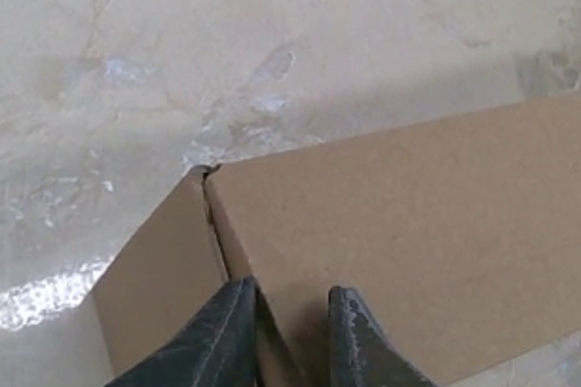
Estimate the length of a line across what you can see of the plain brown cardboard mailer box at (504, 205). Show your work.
Physical span ~ 6.2 cm
Edges: (485, 112), (534, 346)
Apparent span = sqrt((534 - 485)**2 + (346 - 112)**2) = 239 px
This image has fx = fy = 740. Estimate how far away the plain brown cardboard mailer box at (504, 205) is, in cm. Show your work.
Depth = focal length * physical span / apparent span = 740 * 6.2 / 239 = 19.2 cm
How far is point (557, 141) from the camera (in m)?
0.201
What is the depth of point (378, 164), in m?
0.177
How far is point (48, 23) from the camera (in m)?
0.341
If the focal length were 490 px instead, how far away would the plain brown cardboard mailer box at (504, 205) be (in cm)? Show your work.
Depth = focal length * physical span / apparent span = 490 * 6.2 / 239 = 12.7 cm
